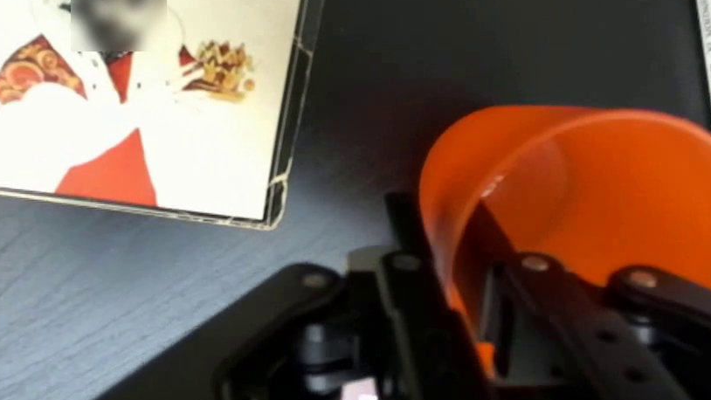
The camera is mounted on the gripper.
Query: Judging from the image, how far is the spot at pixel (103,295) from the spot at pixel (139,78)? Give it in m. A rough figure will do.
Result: 0.07 meters.
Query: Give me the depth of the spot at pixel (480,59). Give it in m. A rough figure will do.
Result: 0.23 meters.
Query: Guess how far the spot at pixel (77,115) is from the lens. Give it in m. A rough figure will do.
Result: 0.18 meters.
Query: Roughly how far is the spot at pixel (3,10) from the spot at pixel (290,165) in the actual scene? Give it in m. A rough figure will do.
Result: 0.10 meters.
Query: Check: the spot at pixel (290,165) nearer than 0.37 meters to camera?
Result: Yes.
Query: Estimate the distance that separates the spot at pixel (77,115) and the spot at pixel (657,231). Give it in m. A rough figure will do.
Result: 0.17 meters.
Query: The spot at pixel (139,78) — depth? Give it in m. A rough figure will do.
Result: 0.19 meters.
